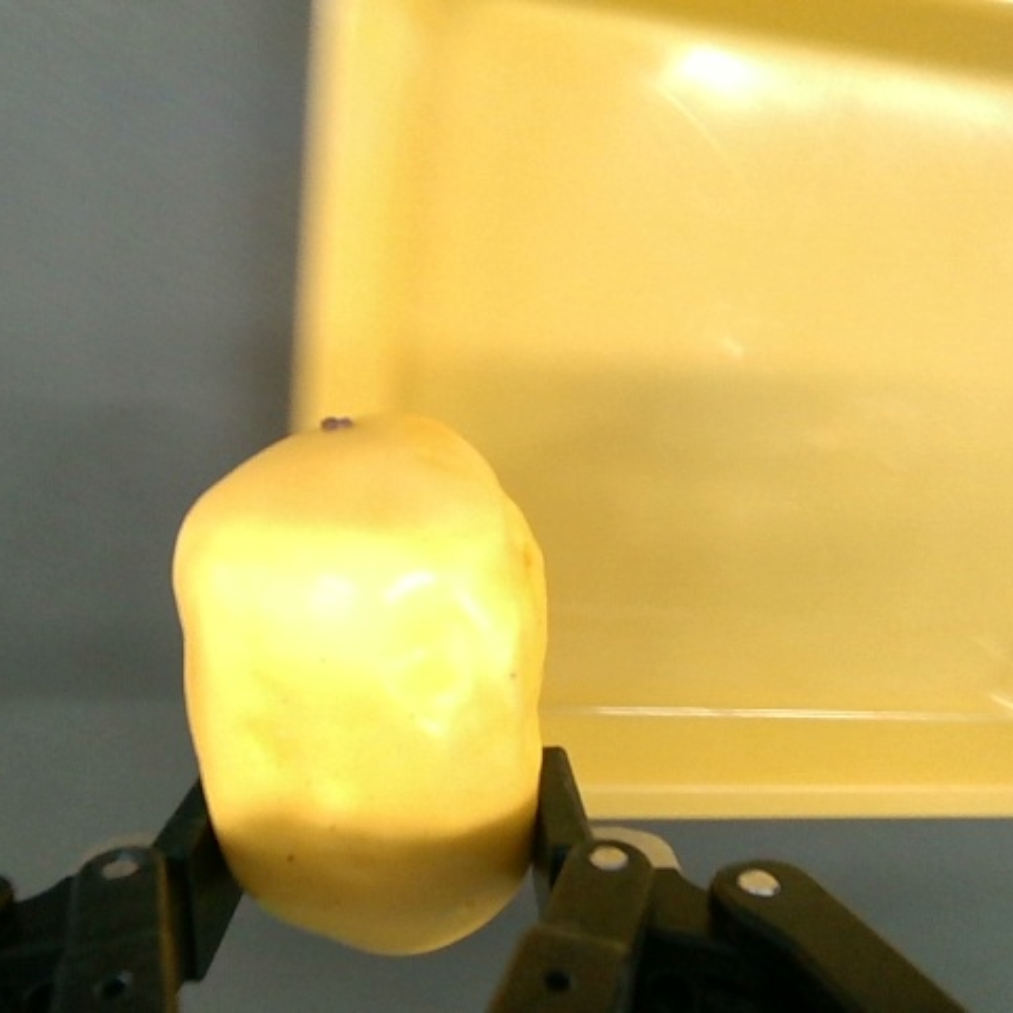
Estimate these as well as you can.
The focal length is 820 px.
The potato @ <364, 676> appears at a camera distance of eleven centimetres.
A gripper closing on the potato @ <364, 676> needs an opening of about six centimetres.
